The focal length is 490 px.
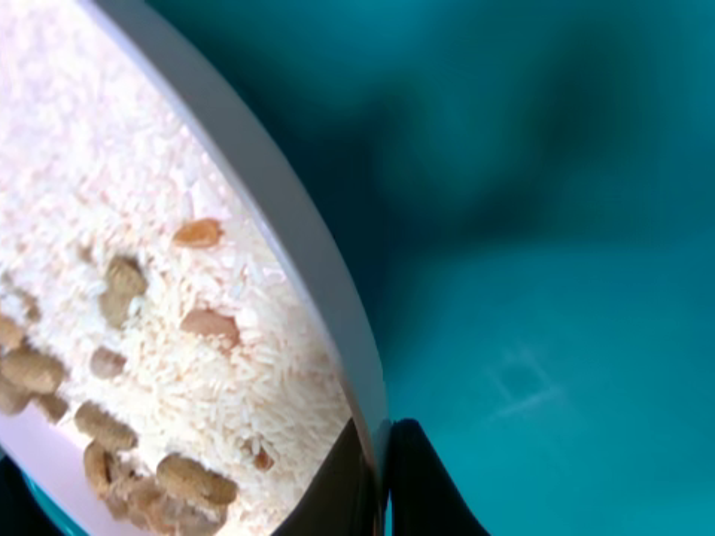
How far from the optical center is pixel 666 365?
11.1 cm

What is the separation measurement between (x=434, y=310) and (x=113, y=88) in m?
0.090

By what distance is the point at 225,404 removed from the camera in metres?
0.124

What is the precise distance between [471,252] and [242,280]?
0.056 m

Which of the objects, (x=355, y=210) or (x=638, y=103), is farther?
(x=355, y=210)

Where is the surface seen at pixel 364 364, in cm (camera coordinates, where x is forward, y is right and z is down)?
(8.4, 0.1, 1.7)

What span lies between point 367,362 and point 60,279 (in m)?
0.097

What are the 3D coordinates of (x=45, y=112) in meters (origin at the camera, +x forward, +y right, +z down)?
(0.112, -0.070, -0.035)

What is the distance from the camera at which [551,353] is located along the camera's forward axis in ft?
0.401

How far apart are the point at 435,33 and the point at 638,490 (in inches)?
5.07

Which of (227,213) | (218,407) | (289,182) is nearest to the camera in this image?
(289,182)

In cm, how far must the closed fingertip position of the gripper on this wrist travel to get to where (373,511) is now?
2.3

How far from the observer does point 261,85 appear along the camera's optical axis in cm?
12.7

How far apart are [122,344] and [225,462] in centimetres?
4.2

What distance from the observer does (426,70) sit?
110 mm

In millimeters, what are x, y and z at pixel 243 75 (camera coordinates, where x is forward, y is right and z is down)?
(128, -30, -50)

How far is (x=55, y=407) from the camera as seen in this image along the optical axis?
0.517ft

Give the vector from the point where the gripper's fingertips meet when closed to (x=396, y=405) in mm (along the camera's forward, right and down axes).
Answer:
(52, 8, 8)

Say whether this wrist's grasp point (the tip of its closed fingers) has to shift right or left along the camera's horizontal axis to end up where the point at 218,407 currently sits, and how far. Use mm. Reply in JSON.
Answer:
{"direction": "left", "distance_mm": 40}

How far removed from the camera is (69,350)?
0.145m

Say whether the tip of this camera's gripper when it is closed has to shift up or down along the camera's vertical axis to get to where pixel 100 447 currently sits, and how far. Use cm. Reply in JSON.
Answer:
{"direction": "down", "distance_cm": 2.2}

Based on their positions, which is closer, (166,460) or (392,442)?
(392,442)

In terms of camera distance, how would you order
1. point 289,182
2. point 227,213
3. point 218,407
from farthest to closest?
point 218,407 → point 227,213 → point 289,182

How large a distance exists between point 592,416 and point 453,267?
0.054 meters

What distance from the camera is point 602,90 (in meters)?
0.097

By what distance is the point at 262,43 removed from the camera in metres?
0.123
